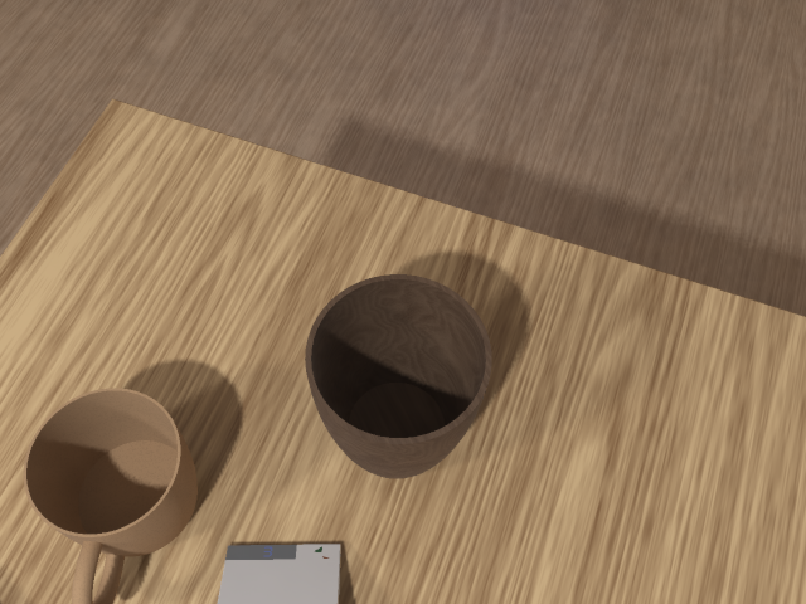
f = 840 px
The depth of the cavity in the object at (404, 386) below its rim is 10.5 centimeters.
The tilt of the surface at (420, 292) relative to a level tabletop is 89°.
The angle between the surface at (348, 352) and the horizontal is 82°.
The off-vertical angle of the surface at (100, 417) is 2°.
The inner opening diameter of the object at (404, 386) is 8.7 centimeters.
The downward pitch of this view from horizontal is 62°.
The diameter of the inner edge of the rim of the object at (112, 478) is 7.7 centimeters.
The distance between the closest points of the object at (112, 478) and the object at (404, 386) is 7.3 centimeters.
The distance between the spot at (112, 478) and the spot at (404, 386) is 18.3 centimeters.
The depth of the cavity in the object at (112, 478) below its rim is 6.8 centimeters.
